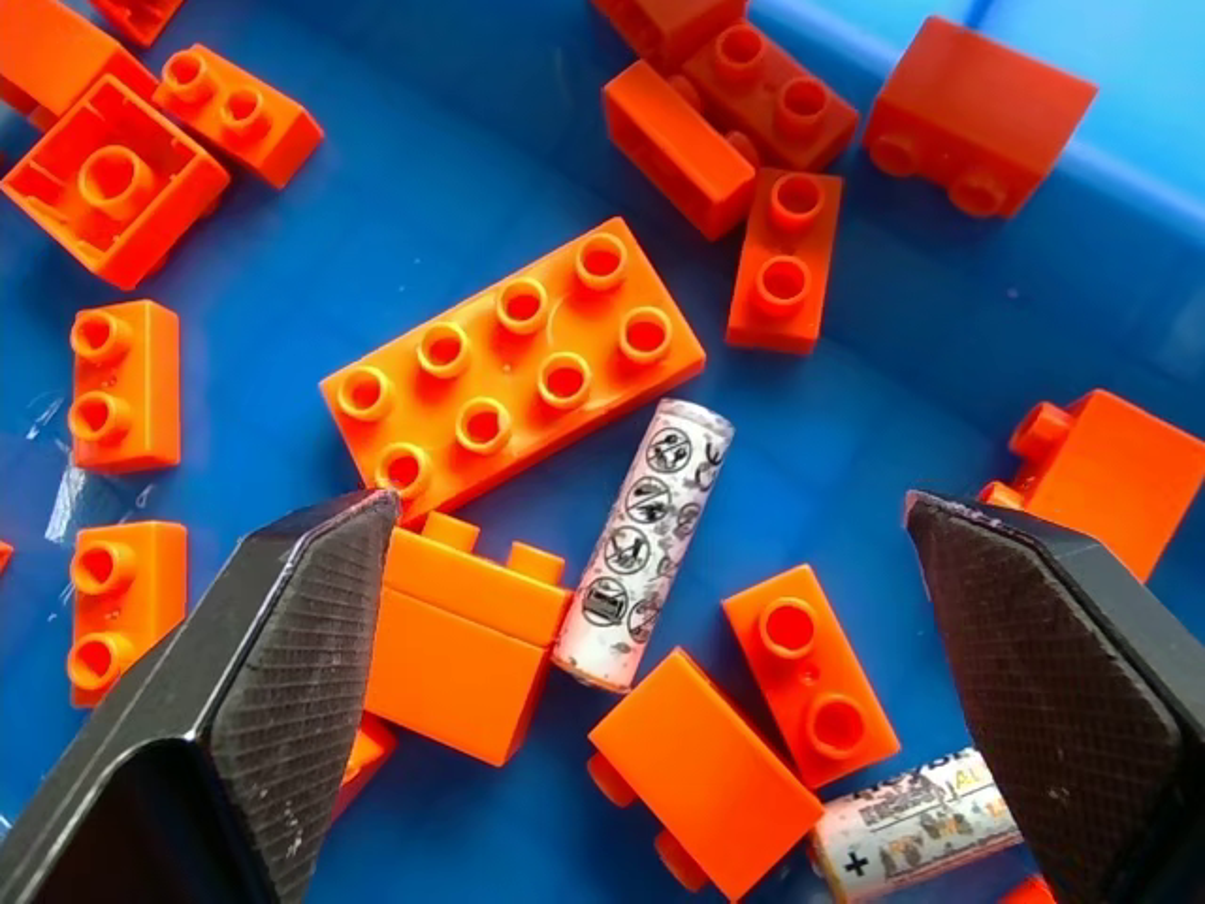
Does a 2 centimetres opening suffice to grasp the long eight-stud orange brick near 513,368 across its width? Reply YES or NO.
NO
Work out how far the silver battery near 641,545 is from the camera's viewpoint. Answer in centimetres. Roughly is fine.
About 12 centimetres from the camera.
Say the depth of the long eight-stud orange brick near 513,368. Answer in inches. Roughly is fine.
I'd say 5 inches.
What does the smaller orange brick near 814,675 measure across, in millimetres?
About 16 millimetres, judging by the image.
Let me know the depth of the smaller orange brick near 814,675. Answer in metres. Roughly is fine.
Maybe 0.12 metres.
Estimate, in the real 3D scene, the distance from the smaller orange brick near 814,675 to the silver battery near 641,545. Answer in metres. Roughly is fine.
Looks like 0.03 metres.
